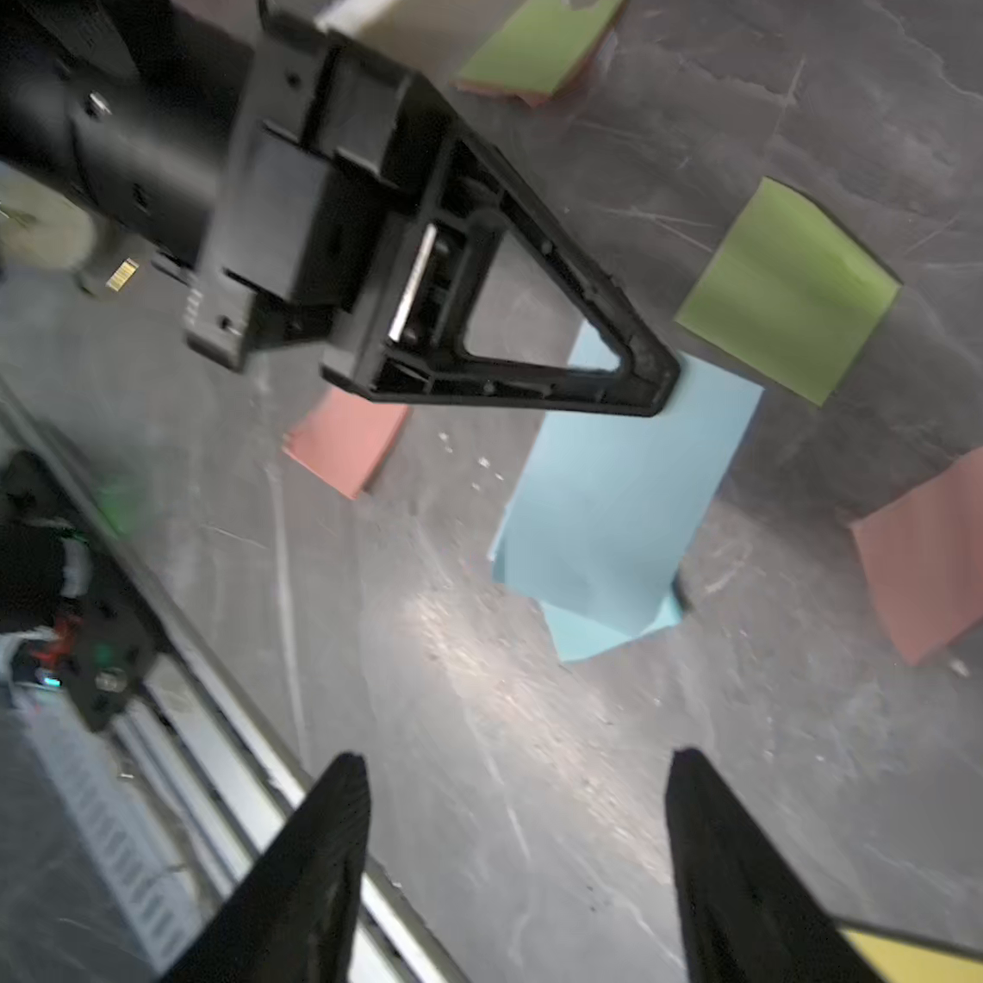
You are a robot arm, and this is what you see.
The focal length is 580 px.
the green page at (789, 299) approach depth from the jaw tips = 8 in
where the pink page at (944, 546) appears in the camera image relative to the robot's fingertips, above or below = above
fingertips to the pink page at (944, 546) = 8 in
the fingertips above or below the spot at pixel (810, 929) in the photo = above
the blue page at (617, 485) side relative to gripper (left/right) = right
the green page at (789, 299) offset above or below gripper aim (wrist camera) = up 1 in
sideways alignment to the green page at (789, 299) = right 5 in
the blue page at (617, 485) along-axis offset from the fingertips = 3 in
